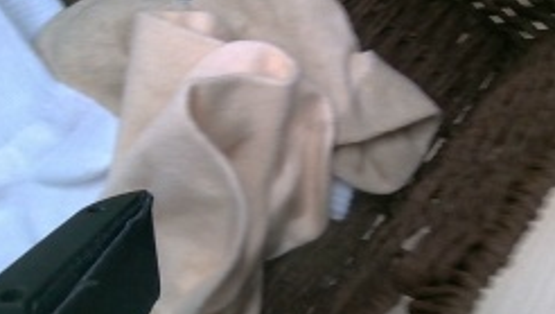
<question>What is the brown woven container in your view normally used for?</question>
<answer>It's normally used for holding or storing things, such as laundry.</answer>
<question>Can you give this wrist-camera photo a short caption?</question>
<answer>Rumpled fabric in a woven basket</answer>
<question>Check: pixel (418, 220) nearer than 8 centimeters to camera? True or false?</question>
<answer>False.</answer>
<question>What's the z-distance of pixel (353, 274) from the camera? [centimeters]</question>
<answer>About 19.0 centimeters.</answer>
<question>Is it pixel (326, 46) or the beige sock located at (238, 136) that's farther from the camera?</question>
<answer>Pixel (326, 46), by depth.</answer>
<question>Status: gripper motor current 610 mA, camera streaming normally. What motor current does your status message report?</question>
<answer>610 mA</answer>
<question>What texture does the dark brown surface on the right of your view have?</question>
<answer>It has a rough, woven texture with small light gaps showing through.</answer>
